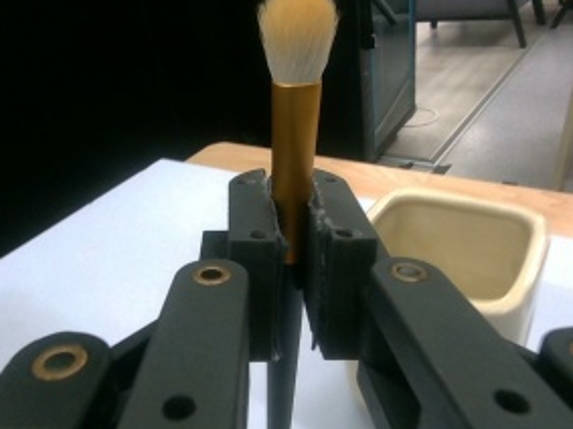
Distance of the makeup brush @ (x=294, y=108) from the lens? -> Roughly 94 mm.
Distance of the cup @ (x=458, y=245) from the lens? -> Roughly 248 mm.
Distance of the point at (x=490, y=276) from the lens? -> Roughly 247 mm.
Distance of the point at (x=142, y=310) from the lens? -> Roughly 358 mm.
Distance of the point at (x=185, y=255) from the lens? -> Roughly 411 mm.
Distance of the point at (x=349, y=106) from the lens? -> Roughly 1523 mm.
